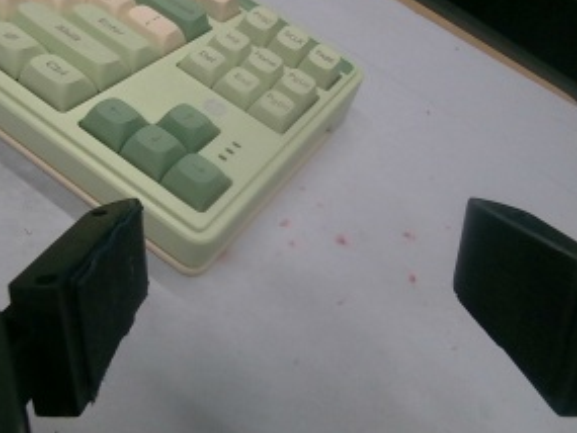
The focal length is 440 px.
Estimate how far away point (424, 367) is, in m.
0.172
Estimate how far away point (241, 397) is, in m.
0.141
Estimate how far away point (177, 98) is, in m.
0.184
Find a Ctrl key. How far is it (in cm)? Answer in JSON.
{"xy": [53, 79], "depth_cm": 16.0}
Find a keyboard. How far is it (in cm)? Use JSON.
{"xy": [154, 85], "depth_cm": 18.5}
